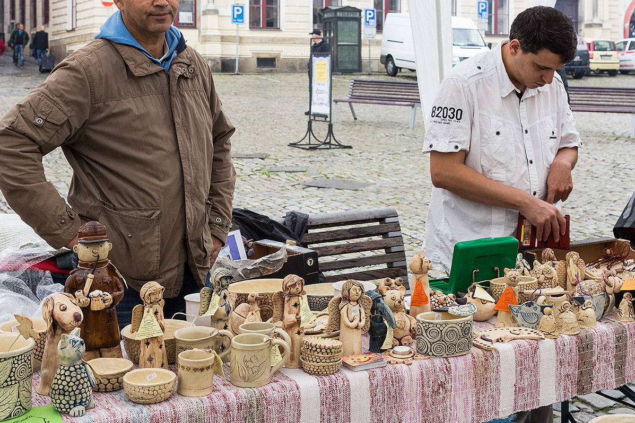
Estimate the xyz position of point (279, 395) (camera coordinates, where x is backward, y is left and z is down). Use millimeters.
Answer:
(-1713, 79, 389)

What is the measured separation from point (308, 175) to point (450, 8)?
5106 mm

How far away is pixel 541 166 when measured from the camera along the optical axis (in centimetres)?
276

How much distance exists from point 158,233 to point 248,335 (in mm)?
644

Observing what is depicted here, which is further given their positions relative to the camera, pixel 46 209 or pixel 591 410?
pixel 591 410

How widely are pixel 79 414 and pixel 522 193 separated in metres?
1.61

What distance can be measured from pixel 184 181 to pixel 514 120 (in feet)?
3.78

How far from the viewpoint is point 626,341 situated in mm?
2182

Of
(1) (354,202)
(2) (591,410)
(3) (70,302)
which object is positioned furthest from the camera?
(1) (354,202)

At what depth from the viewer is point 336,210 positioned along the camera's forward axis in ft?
24.3

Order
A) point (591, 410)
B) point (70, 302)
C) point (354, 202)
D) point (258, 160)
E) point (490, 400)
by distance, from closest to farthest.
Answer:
point (70, 302)
point (490, 400)
point (591, 410)
point (354, 202)
point (258, 160)

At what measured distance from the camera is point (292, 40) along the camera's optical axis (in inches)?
976

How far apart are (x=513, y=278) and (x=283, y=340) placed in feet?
2.55

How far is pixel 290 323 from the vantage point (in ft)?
6.15

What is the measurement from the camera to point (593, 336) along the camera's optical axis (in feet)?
6.95

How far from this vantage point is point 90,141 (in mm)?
2246

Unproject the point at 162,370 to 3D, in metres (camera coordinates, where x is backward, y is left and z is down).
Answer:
(-1.70, 0.32, 0.33)

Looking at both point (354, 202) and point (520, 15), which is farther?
point (354, 202)

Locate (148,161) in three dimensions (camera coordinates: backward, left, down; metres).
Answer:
(-2.24, 0.47, -0.14)

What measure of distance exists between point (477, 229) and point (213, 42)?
2164 centimetres

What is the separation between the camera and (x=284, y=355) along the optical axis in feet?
5.93

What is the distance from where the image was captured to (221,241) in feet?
8.31

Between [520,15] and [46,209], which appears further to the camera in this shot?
[520,15]
